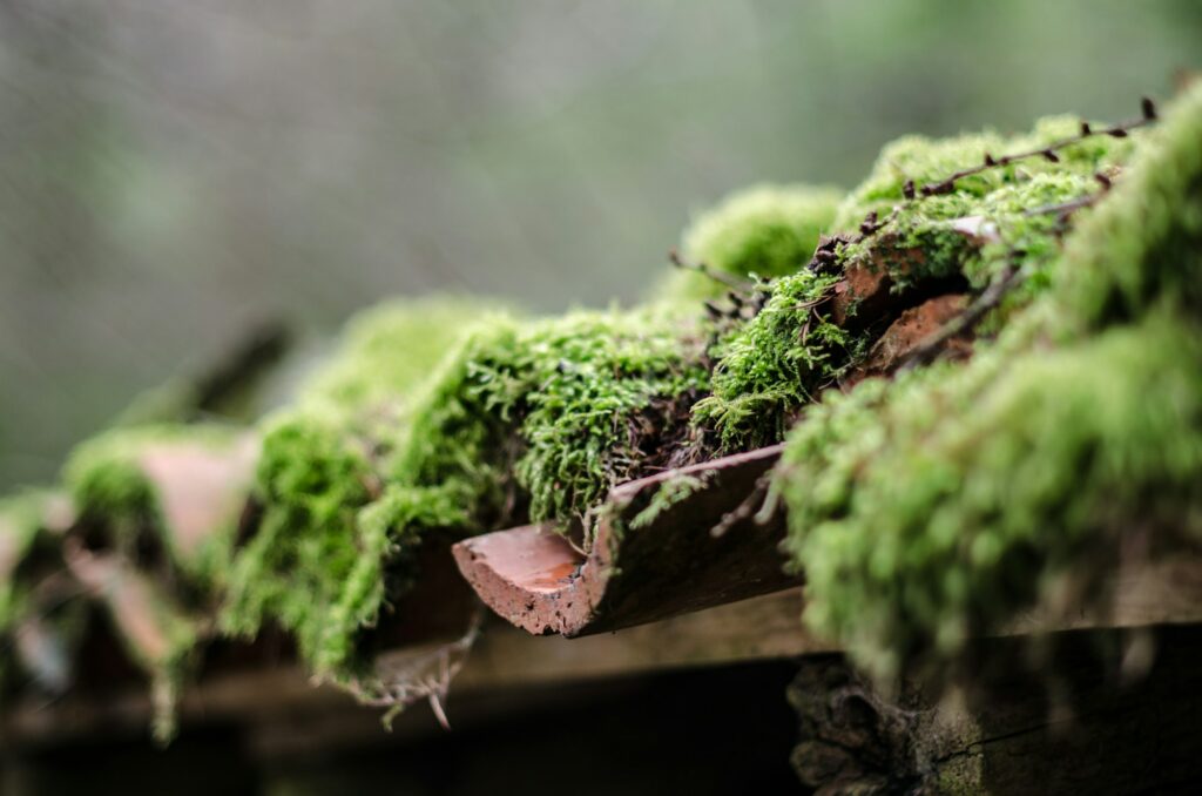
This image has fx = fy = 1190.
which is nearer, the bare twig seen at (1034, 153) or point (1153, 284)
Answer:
point (1153, 284)
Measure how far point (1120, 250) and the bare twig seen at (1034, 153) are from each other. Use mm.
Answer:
137
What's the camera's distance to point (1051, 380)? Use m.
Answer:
0.381
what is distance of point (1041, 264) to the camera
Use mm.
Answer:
462
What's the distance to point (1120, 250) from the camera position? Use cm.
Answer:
39.8
